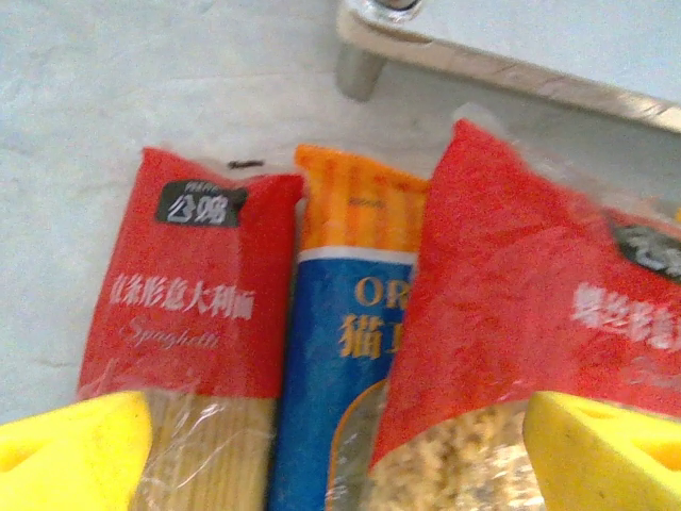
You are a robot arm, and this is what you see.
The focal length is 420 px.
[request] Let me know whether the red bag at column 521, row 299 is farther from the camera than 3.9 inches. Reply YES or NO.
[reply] YES
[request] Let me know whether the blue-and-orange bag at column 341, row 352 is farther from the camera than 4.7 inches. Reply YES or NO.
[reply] YES
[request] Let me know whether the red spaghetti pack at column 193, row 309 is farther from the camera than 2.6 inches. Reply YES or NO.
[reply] YES
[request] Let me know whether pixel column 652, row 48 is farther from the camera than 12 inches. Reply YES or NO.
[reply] NO
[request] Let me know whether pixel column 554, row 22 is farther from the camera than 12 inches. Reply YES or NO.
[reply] NO
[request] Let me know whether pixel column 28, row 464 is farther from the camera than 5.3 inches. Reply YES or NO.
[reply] NO
